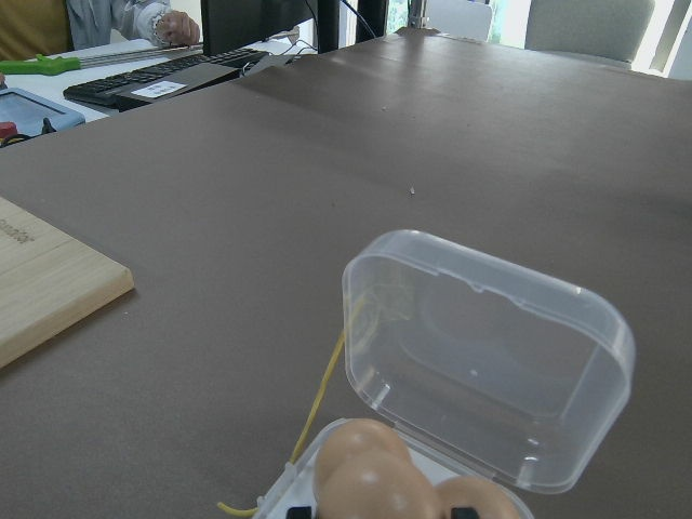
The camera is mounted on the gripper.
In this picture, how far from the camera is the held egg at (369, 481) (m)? 0.155
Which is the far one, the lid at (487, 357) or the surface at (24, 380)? surface at (24, 380)
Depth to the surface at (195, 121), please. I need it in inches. 24.5
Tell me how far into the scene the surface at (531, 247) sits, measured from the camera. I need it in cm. 43.4
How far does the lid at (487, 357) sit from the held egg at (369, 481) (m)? 0.070
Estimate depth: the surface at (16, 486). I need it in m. 0.239
